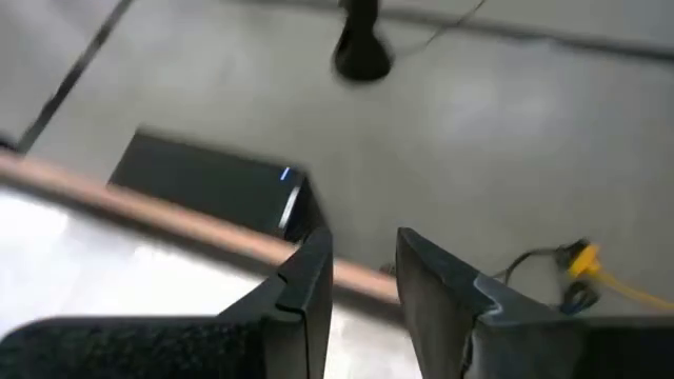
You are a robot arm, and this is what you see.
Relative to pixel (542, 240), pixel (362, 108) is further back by 254 mm.
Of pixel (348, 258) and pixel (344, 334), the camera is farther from pixel (348, 258).
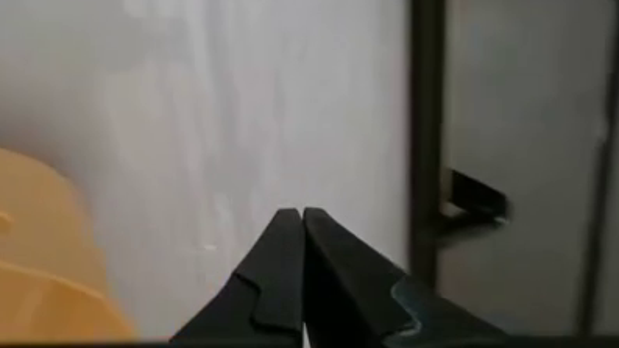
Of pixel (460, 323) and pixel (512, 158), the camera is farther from pixel (512, 158).
